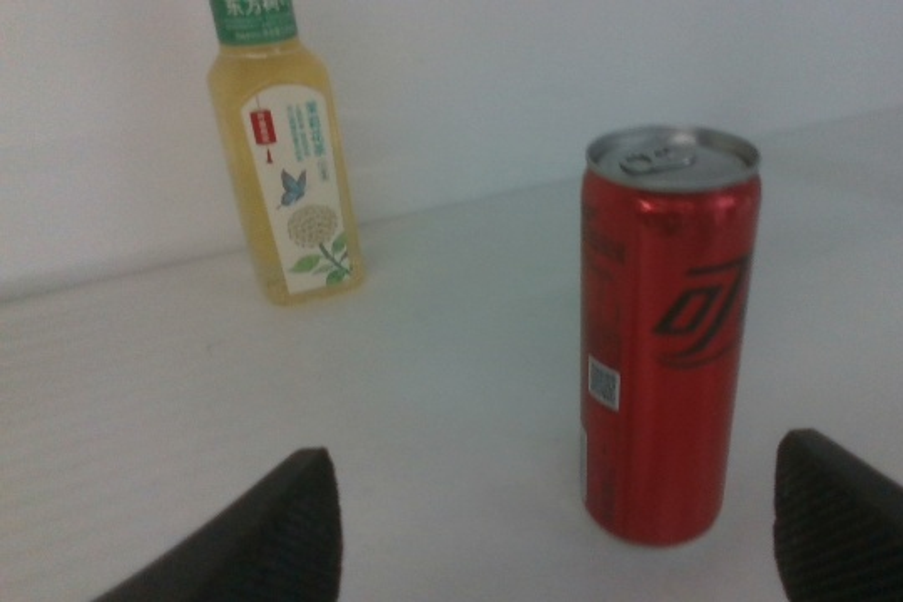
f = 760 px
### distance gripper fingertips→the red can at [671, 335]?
0.123 m.

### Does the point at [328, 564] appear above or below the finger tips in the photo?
Below.

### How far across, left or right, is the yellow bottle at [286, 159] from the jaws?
Left by 0.139 m.

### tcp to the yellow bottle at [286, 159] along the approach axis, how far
0.310 m.

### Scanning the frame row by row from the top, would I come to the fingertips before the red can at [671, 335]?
No.

